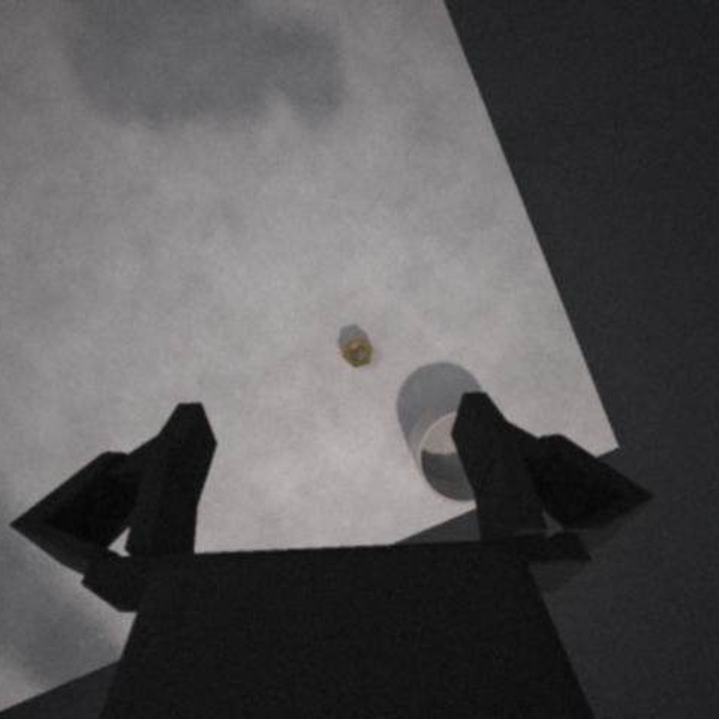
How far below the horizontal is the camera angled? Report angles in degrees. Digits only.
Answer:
84
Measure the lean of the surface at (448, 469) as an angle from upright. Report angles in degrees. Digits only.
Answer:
90
